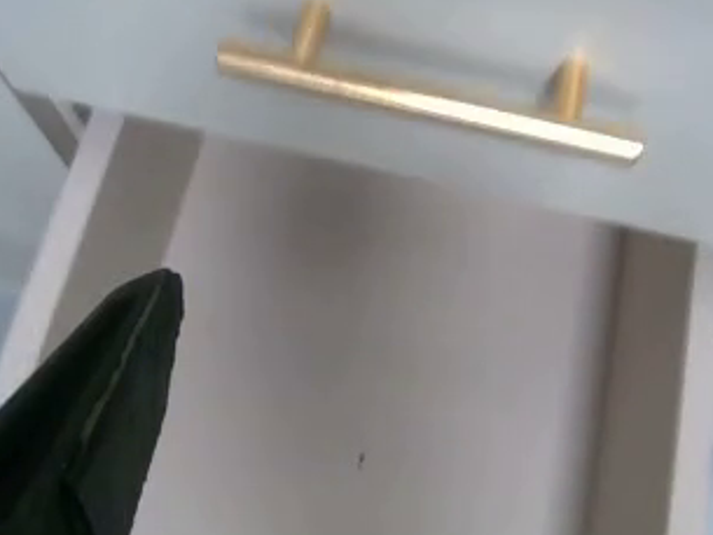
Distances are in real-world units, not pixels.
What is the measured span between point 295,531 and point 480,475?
12.7cm

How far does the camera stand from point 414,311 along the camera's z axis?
0.543m

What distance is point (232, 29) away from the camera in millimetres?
320

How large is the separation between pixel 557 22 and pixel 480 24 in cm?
2.8

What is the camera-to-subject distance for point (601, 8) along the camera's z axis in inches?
10.34

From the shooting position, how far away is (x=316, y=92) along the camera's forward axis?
0.931ft

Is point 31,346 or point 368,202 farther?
point 368,202

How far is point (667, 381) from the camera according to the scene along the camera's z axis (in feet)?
1.349

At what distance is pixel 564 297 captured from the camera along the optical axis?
0.550m

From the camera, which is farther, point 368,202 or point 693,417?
point 368,202

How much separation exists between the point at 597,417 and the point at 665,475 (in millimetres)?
129

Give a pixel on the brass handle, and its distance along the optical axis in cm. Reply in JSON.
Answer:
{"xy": [428, 108], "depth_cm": 27.8}

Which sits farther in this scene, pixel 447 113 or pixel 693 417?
pixel 693 417

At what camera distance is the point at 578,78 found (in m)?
0.293

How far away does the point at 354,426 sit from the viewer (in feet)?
1.681

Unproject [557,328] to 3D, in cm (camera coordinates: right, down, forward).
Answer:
(14.5, 4.4, 54.2)

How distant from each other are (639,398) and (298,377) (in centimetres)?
22.3

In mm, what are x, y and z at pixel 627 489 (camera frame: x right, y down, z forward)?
(162, 132, 438)
